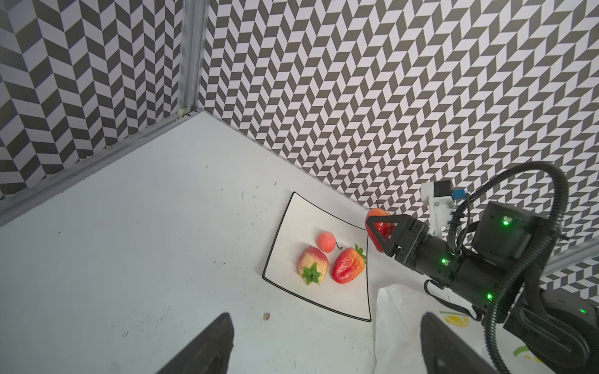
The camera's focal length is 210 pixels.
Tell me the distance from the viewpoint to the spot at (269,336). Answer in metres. 0.314 m
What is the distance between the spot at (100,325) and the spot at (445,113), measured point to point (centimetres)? 68.6 cm
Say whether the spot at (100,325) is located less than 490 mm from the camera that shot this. yes
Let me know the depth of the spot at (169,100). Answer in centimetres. 50.0 cm
